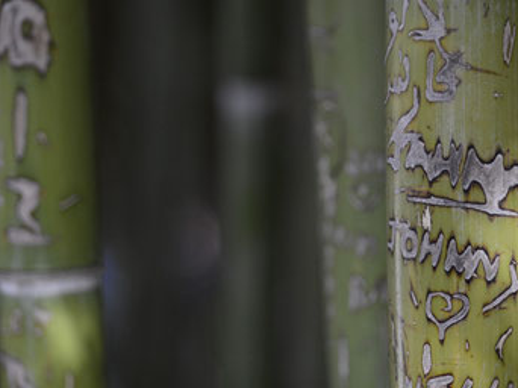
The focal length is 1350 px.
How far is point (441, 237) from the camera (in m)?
0.76
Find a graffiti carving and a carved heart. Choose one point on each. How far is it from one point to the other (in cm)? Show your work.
Graffiti carving: at (470, 176), depth: about 74.6 cm
Carved heart: at (449, 311), depth: about 75.9 cm
Difference in the image plane: about 7.6 cm
Depth difference = 75.9 - 74.6 = 1.3 cm
Straight-line distance = sqrt(difference in the image plane^2 + depth difference^2) = sqrt(7.6^2 + 1.3^2) = 7.7 cm
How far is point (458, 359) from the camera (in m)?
0.76
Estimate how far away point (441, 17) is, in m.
0.75
